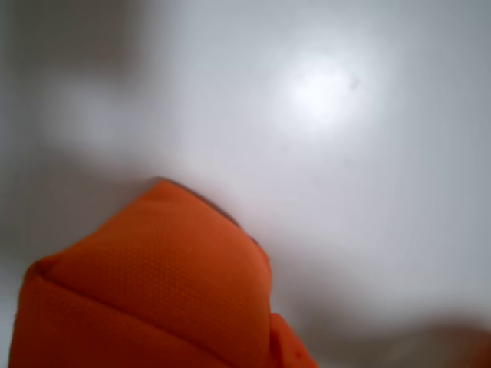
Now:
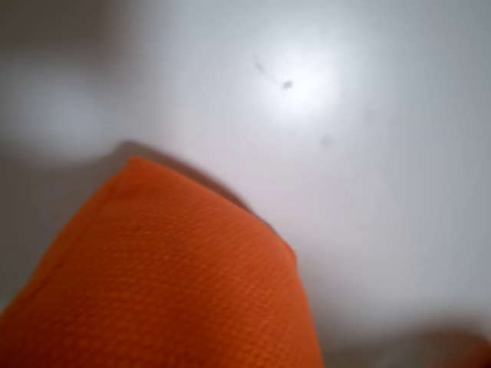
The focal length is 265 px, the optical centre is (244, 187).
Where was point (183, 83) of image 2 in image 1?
[238, 137]
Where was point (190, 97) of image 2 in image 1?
[243, 146]
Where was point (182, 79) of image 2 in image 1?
[238, 135]
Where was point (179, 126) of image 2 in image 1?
[234, 164]
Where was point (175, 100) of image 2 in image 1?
[232, 148]
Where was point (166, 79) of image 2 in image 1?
[227, 136]
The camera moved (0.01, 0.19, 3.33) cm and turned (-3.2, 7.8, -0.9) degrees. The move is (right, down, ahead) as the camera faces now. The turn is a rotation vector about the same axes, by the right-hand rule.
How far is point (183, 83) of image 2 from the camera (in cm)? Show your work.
Match in image 1: (238, 137)
Lens distortion: small
Corrected for the turn = (238, 137) rotated by (3.2, -7.8, 0.9) degrees = (202, 120)
Parallax in y = 120 − 83 = 37 px
Pixels from centre = 120 − 187 = -67 px
Depth = (focal length × move down − pixels from centre × move ahead) / parallax = (265 × 0.19 − (-67) × 3.33) / 37 = (50.35 − (-223.11)) / 37 = 273.46 / 37 = 7.4 cm
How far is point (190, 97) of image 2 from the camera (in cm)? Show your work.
Match in image 1: (243, 146)
Lens distortion: small
Corrected for the turn = (243, 146) rotated by (3.2, -7.8, 0.9) degrees = (207, 130)
Parallax in y = 130 − 97 = 33 px
Pixels from centre = 130 − 187 = -57 px
Depth = (focal length × move down − pixels from centre × move ahead) / parallax = (265 × 0.19 − (-57) × 3.33) / 33 = (50.35 − (-189.81)) / 33 = 240.16 / 33 = 7.3 cm
